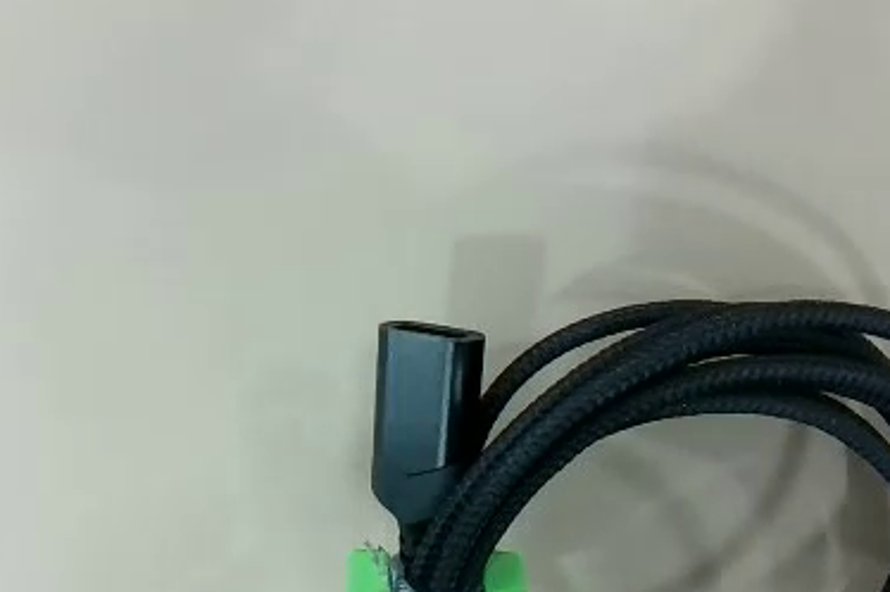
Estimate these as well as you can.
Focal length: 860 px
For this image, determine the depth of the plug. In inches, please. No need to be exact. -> 5
